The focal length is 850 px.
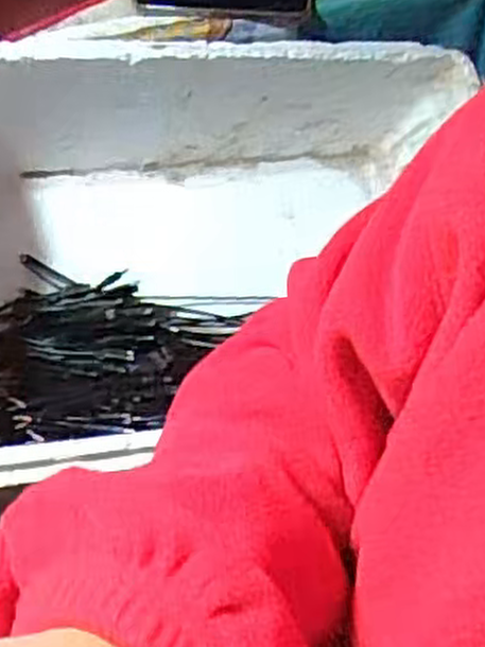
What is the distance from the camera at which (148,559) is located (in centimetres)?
25.8

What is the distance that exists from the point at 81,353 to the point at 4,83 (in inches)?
9.08

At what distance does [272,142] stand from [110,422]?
0.364 meters

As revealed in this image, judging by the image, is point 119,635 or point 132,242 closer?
point 119,635

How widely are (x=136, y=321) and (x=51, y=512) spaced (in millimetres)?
452

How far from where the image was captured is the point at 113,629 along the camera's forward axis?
24.6cm

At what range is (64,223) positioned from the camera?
828mm

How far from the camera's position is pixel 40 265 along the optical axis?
80.3 centimetres

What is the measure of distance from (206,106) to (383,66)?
0.167 m

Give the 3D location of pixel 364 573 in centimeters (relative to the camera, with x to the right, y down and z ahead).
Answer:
(4.2, 8.7, 30.8)

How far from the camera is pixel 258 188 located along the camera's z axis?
90.6 centimetres

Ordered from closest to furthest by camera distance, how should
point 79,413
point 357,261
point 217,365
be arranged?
point 357,261 < point 217,365 < point 79,413

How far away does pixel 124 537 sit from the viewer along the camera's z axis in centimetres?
26.4

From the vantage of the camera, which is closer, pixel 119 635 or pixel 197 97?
pixel 119 635

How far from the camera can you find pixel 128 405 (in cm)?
67.4

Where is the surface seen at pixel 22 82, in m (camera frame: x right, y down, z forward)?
(-0.180, -0.198, 0.674)

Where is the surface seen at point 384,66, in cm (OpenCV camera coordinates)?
(13.1, -23.8, 77.3)

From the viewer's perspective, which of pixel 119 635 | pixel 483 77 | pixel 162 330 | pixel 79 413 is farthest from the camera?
pixel 483 77

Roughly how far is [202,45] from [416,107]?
24.8 centimetres

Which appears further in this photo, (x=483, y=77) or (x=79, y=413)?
(x=483, y=77)

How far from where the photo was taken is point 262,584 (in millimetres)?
258

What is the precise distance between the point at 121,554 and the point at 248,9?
24.29 inches

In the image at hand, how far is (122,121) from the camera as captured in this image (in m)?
0.774
